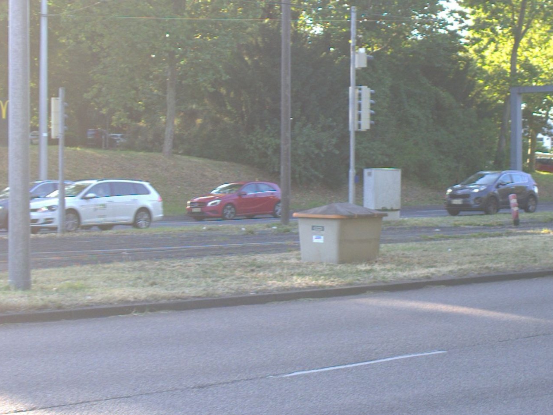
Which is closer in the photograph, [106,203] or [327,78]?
[106,203]

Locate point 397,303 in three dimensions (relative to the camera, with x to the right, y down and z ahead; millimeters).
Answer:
(1419, 1113, 17395)

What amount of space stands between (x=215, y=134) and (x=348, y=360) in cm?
5781

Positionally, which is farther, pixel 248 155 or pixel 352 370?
pixel 248 155

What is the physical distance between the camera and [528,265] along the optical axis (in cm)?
2189

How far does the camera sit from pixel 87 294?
15.8 meters

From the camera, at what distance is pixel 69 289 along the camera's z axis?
16.4 meters

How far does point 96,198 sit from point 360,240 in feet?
60.4

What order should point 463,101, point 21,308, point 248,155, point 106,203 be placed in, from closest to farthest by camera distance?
point 21,308 < point 106,203 < point 248,155 < point 463,101

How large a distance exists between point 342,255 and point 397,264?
0.87m

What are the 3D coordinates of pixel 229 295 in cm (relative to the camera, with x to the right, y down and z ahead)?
(-53, 99, 1671)

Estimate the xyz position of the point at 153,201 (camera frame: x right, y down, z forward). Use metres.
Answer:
(-3.46, -0.16, 41.51)

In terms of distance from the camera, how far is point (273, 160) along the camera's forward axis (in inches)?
2689

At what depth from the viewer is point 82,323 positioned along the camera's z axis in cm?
1471

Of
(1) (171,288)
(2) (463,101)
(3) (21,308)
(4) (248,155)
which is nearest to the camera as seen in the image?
(3) (21,308)

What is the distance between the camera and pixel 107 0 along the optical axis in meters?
64.0

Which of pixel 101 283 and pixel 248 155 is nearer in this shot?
pixel 101 283

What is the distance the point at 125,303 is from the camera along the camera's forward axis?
51.1ft

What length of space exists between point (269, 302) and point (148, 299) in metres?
1.71

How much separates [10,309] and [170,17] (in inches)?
1908

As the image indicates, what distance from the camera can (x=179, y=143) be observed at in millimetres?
65369

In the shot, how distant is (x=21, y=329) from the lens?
14.1 m

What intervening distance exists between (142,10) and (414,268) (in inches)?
1614
